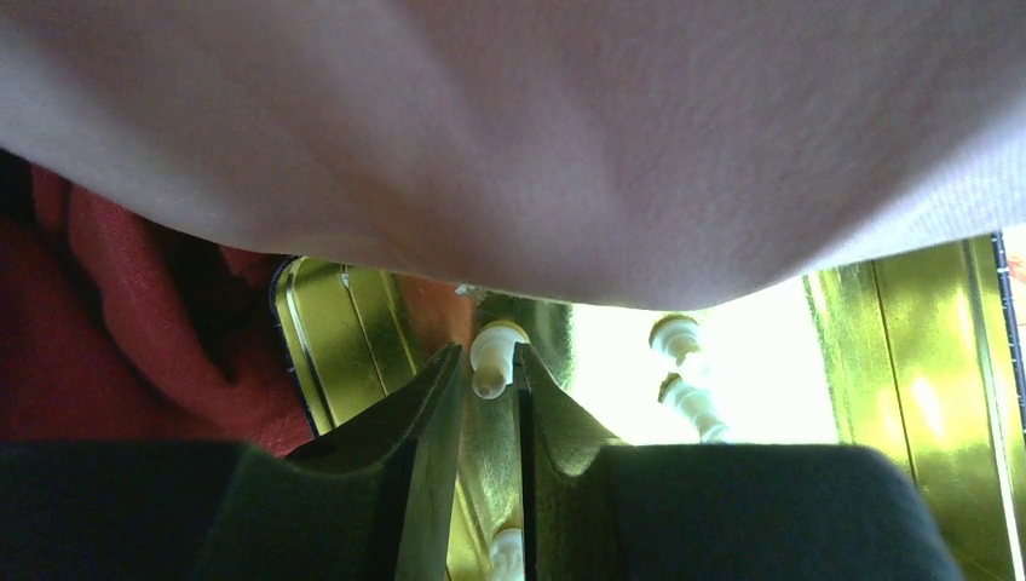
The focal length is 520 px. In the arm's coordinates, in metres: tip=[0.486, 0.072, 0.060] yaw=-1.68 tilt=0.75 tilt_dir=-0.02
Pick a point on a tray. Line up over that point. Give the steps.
Tray: pixel (897, 364)
Going straight down, the gripper lands at: (496, 337)
Error right in the picture ~ 0.132 m
Error up in the picture ~ -0.007 m
Picture right, in the arm's axes = (cos(yaw), sin(yaw)) = (cos(-1.68), sin(-1.68)) = (-0.109, -0.994)
Picture up, in the arm's axes = (-sin(yaw), cos(yaw)) = (0.994, -0.109)
Move = error right * picture right + error up * picture up = 0.132 * (-0.109, -0.994) + (-0.007) * (0.994, -0.109) = (-0.021, -0.130) m
Target = tip + move = (0.486, 0.072) + (-0.021, -0.130) = (0.465, -0.058) m
Distance to move = sqrt((-0.021)**2 + (-0.130)**2) = 0.132 m
Already lined up (within 0.02 m)? 0.132 >= 0.02, so no
